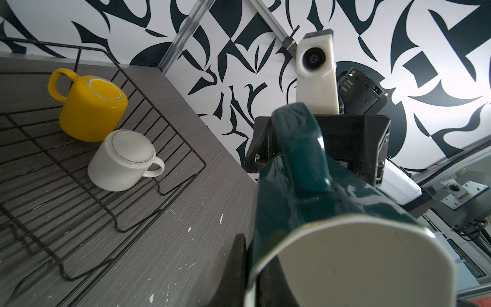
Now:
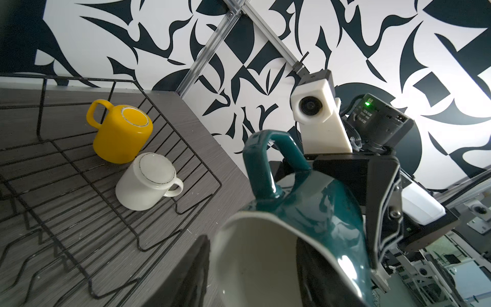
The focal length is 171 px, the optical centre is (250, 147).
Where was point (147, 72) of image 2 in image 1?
[122, 43]
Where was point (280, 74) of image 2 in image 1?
[269, 50]
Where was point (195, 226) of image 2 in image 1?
[179, 207]
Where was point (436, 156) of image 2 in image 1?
[418, 137]
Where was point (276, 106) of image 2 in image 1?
[265, 85]
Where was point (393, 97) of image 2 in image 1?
[383, 77]
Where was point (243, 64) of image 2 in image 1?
[230, 39]
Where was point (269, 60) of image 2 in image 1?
[258, 35]
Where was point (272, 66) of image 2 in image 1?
[261, 41]
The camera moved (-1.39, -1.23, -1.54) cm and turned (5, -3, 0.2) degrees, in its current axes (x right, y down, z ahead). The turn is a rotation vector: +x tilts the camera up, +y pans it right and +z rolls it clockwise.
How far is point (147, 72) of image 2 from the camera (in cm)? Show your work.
In image 1: (122, 43)
Lens distortion: small, but non-square pixels can throw off triangulation
Depth by eye ≈ 62.9 cm
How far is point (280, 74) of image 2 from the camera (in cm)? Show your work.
In image 1: (269, 50)
Lens distortion: small, but non-square pixels can throw off triangulation
Depth by eye ≈ 69.5 cm
